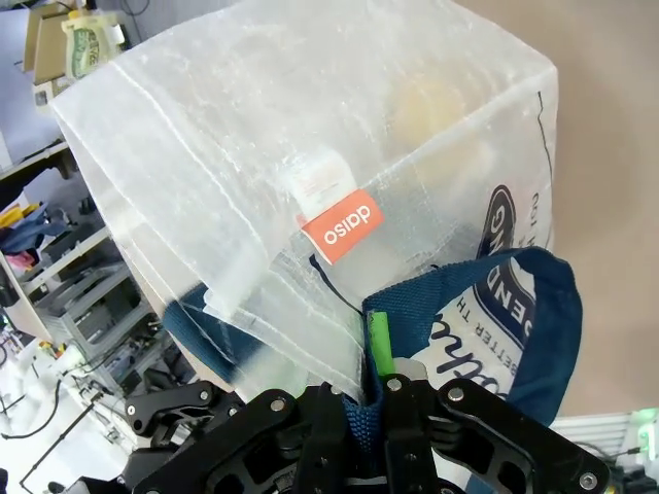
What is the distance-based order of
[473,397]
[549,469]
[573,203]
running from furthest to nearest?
[573,203]
[473,397]
[549,469]

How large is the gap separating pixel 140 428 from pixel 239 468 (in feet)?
0.375

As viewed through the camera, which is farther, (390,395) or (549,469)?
(390,395)

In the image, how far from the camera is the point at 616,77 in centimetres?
22.7

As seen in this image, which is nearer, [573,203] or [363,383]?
[363,383]

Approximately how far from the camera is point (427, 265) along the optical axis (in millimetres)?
147

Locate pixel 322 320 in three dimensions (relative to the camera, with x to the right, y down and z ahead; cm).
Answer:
(-0.4, 2.1, 11.4)

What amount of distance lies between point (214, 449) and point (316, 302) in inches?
2.11

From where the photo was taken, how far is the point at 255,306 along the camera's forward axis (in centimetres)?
10.4

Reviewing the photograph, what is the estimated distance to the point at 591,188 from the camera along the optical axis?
280 mm

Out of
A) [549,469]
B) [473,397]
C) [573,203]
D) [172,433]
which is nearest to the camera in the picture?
[549,469]

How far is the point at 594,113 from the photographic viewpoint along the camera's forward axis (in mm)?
251

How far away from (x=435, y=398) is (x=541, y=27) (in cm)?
30.5

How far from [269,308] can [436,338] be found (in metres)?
0.080

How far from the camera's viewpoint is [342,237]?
0.118 m

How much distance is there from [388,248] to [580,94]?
25.9 cm

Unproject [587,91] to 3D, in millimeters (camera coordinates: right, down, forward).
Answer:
(214, -138, 245)

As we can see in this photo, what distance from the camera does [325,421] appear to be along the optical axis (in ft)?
0.298

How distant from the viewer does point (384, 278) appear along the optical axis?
5.29 inches

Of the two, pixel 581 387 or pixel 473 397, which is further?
pixel 581 387

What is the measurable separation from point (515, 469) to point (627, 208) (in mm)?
312

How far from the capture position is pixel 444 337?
0.503 ft

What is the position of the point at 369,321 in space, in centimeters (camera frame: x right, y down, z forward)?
(1.1, 2.3, 12.2)
